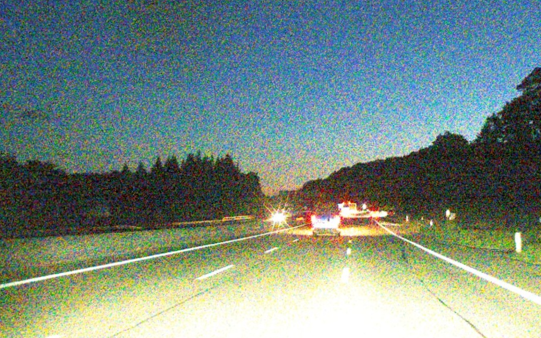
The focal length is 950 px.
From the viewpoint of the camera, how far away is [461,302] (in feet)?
58.2

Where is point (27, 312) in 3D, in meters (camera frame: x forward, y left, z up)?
(15.35, 3.81, -2.18)

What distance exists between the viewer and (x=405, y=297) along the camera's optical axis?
746 inches

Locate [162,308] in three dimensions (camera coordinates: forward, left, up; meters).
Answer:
(16.47, 1.84, -2.28)

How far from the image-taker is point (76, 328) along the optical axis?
13.4 m

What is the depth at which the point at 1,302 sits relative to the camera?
17.4 m

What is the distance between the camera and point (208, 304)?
17.1 meters

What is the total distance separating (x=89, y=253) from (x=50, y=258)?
4173mm

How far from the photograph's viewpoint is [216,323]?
14.1 metres

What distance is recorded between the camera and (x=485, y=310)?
16300 millimetres

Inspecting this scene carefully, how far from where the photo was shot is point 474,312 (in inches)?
623

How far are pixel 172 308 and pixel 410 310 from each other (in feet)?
13.4

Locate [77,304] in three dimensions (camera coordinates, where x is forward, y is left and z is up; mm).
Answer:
(17075, 3389, -2277)

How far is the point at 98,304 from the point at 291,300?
3646mm

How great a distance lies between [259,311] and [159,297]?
3478 mm

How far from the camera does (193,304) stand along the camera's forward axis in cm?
1696
